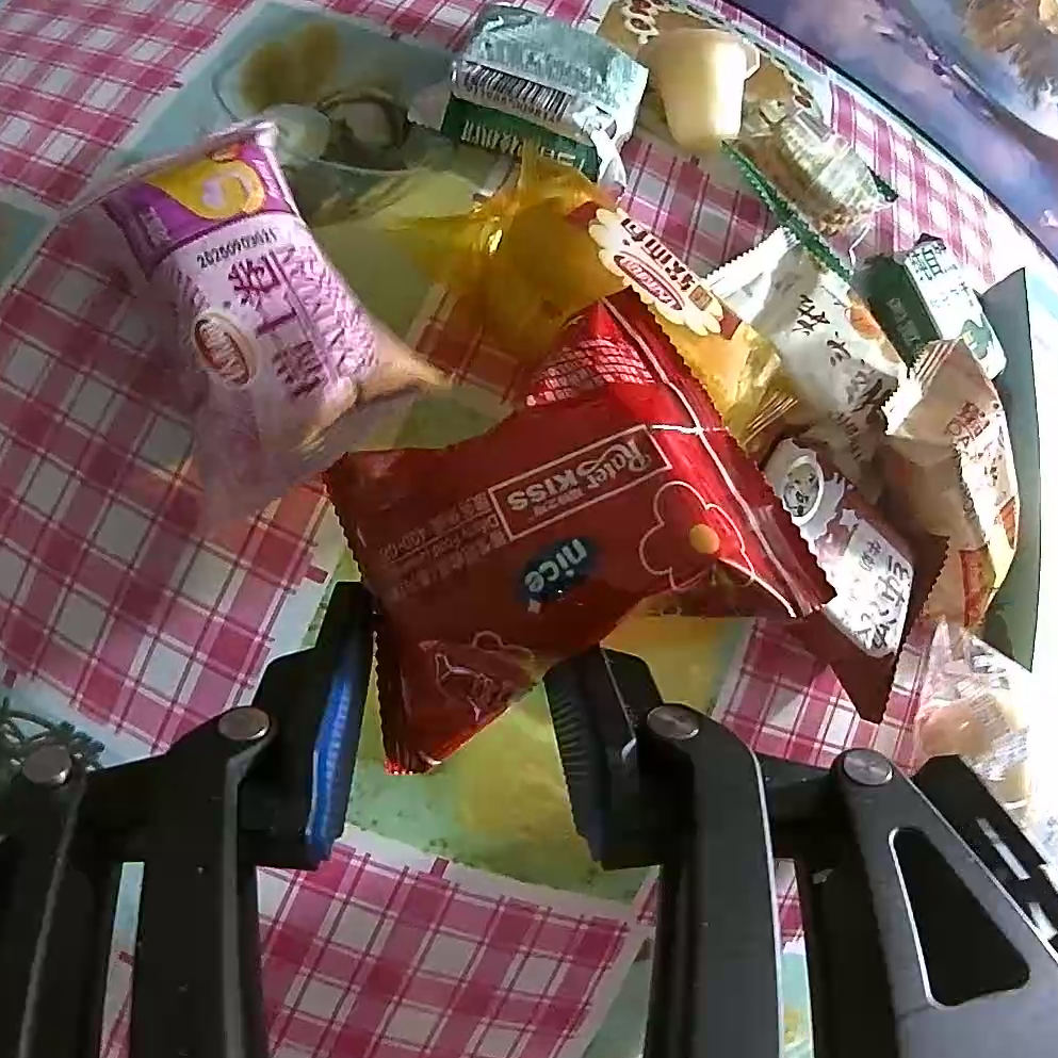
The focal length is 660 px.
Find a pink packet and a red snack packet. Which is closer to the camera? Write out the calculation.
Pink packet: pixel (294, 372), depth ≈ 13.6 cm
Red snack packet: pixel (502, 550), depth ≈ 9.6 cm
Compare the depths: 9.6 < 13.6
Closer: red snack packet
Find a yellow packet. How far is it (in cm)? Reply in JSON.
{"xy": [549, 247], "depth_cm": 14.9}
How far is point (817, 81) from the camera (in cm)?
25.5
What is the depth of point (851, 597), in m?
0.153
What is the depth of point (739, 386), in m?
0.155
